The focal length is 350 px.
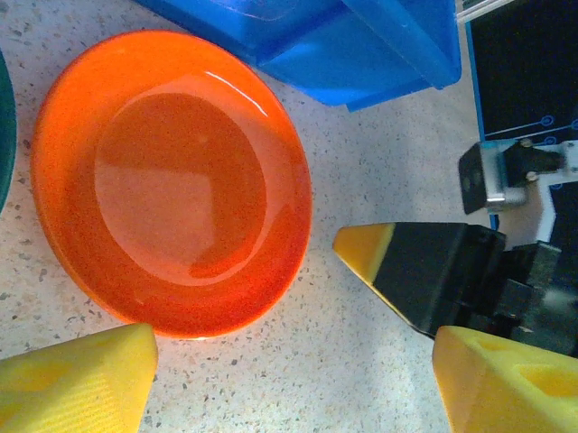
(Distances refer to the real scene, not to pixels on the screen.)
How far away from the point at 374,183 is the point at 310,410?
0.196 m

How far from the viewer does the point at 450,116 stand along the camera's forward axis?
50.3 cm

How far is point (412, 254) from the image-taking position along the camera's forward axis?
0.180 meters

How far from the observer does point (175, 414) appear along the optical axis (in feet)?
0.548

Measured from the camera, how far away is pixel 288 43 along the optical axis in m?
0.193

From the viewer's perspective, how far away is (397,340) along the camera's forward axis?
324 mm

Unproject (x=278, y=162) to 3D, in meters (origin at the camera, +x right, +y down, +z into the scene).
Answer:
(-0.007, -0.034, 0.224)

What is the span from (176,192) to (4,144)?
0.072 metres

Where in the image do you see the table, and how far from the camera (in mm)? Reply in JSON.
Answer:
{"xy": [361, 180], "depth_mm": 310}

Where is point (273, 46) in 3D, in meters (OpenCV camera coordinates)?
(-0.009, -0.097, 0.200)

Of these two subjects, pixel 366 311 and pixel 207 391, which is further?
pixel 366 311

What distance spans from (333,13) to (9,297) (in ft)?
0.599

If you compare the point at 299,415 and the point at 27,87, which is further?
the point at 299,415

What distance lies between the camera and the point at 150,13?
181mm

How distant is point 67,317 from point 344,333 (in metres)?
0.190

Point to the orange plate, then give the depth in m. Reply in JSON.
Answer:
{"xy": [172, 180], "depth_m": 0.177}

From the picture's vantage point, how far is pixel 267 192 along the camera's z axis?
0.221 m

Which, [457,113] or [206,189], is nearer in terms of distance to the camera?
[206,189]

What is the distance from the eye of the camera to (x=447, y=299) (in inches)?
6.88
